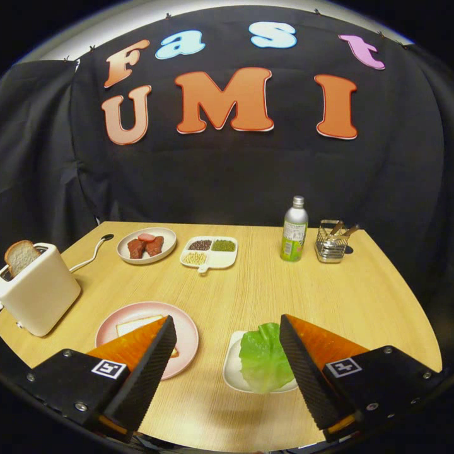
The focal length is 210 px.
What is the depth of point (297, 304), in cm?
42.0
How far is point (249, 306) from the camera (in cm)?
42.9
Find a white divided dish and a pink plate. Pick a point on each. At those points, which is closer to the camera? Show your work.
White divided dish: at (219, 259), depth ≈ 57.7 cm
Pink plate: at (135, 311), depth ≈ 39.0 cm
Compare the depths: 39.0 < 57.7
Closer to the camera: pink plate
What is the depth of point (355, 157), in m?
0.614
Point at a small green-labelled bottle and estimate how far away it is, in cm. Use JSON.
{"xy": [295, 226], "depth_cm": 50.7}
